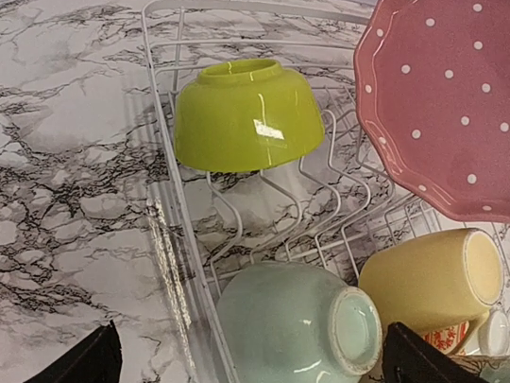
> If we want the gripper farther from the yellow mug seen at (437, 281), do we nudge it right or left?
left
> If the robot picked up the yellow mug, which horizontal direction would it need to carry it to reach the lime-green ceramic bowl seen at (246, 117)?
left
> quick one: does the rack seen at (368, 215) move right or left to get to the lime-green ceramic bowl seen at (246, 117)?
left
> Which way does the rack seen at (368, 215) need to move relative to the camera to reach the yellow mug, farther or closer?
closer
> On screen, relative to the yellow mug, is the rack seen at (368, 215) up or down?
up
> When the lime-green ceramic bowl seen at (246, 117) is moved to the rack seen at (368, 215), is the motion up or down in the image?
down
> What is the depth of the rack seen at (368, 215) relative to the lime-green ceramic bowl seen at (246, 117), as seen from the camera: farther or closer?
farther
